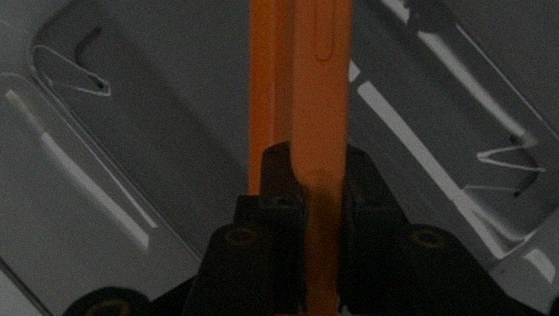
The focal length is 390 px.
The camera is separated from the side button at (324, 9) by 2.8 in.
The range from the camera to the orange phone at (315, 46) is 2.8 in.
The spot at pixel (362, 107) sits 7.1 in from the camera.
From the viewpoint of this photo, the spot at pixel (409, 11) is 7.1 in away.
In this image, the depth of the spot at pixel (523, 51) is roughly 7.2 in.
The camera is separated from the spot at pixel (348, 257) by 2.9 in.
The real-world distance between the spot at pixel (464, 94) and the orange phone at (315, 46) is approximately 5.4 in.
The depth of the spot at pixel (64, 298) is 7.1 in.
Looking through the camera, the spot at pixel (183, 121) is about 7.0 in away.
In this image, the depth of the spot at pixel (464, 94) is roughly 7.2 in.
